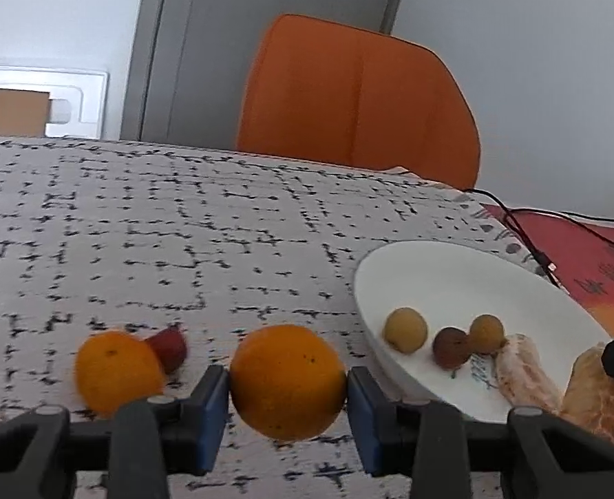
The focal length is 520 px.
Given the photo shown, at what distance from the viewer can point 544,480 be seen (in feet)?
0.219

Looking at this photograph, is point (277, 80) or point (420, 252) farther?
point (277, 80)

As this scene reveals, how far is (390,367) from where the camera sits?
9.98 inches

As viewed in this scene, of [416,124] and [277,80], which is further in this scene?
[416,124]

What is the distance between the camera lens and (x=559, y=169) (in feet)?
3.453

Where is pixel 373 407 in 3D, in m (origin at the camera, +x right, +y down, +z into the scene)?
(0.015, 0.035, 0.110)

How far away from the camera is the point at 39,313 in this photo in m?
0.253

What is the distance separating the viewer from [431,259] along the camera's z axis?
372 mm

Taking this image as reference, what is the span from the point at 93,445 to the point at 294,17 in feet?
2.622

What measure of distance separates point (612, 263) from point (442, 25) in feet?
3.685

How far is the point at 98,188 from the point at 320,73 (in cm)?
49.4

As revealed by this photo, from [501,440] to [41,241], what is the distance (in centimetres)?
31.5

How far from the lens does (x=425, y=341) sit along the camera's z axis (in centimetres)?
30.6

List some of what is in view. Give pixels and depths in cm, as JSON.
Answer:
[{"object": "plate", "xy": [461, 279], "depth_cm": 37.6}, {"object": "orange", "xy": [287, 383], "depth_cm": 13.4}]

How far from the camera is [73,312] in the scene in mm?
262

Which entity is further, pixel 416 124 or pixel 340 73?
pixel 416 124

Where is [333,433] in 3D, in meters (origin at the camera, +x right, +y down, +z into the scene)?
(0.014, 0.092, 0.245)

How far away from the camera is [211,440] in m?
0.105
